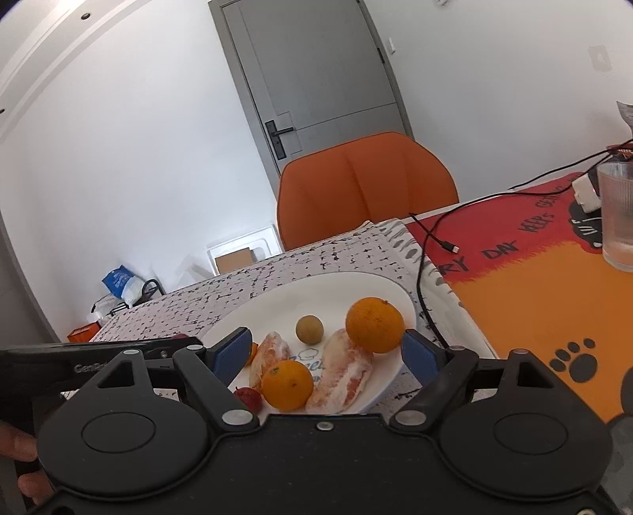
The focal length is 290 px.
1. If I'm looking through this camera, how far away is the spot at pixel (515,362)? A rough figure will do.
about 75 mm
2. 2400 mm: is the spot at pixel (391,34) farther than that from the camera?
no
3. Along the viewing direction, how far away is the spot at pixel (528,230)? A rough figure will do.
about 336 mm
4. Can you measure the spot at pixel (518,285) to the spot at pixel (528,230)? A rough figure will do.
about 138 mm
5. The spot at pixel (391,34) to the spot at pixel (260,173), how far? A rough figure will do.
about 1098 mm
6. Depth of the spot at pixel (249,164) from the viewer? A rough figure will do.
about 1624 mm
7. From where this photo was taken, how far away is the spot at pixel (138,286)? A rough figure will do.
about 1727 mm
